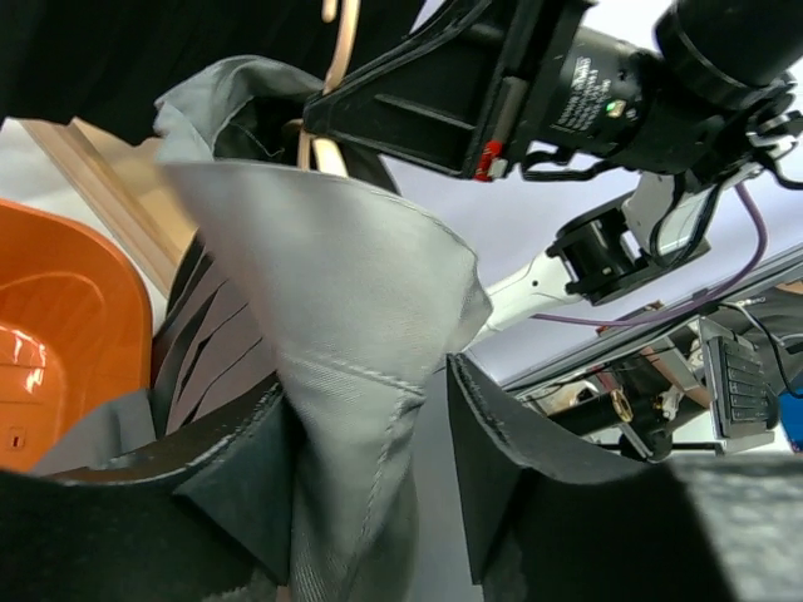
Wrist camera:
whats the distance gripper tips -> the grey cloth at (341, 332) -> 0.037m
